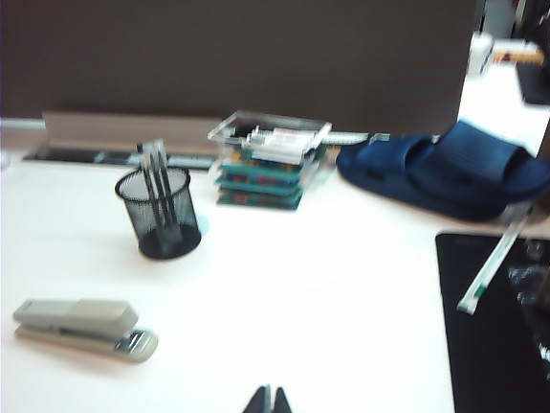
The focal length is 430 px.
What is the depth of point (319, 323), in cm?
47.8
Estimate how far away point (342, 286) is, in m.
0.522
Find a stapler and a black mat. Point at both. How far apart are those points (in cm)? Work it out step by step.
Stapler: at (84, 330), depth ≈ 46.6 cm
Black mat: at (507, 335), depth ≈ 45.1 cm
Gap in the image plane ≈ 44.4 cm
Depth gap = 46.6 - 45.1 = 1.5 cm
Total distance = √(gap in the image plane² + depth gap²) = √(44.4² + 1.5²) = 44.4 cm
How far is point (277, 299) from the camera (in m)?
0.509
